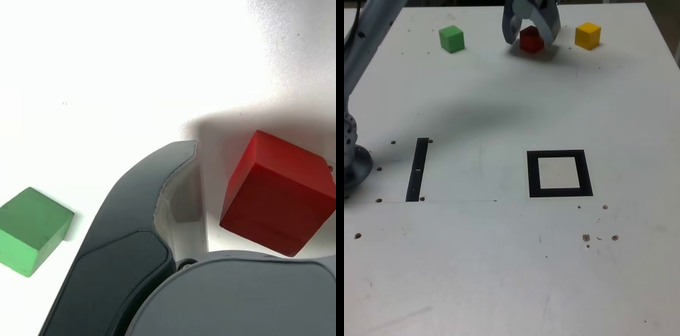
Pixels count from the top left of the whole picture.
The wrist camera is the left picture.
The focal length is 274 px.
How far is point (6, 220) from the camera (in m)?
0.182
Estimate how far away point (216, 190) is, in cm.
17.0
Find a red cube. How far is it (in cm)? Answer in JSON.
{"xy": [280, 197], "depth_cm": 11.6}
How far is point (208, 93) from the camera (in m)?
0.142
